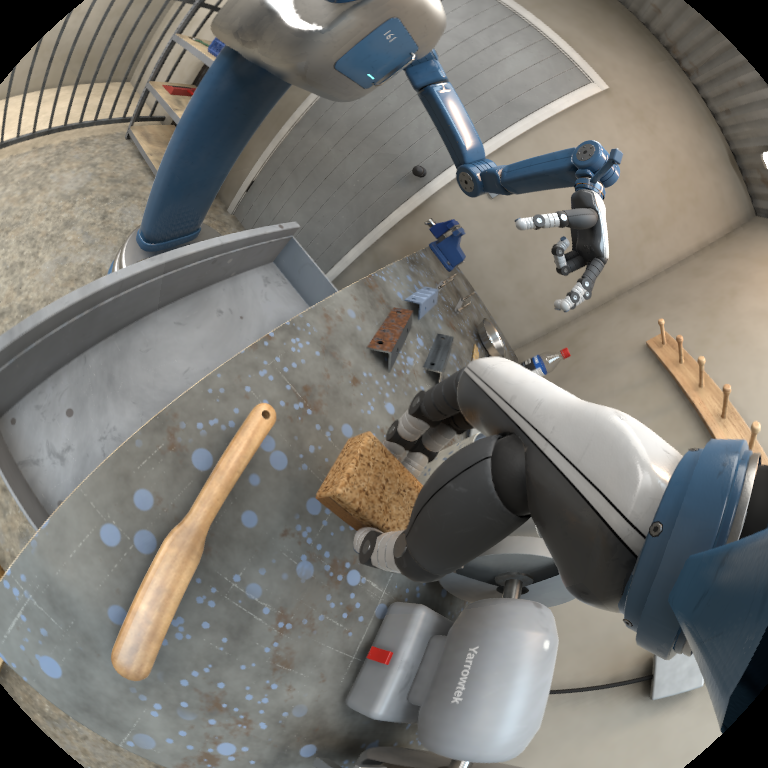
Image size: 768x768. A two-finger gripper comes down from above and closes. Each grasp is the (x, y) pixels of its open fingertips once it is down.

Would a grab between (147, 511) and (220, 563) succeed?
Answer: Yes

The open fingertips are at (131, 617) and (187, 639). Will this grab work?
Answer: No

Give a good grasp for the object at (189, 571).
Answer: [[159, 515], [211, 550]]

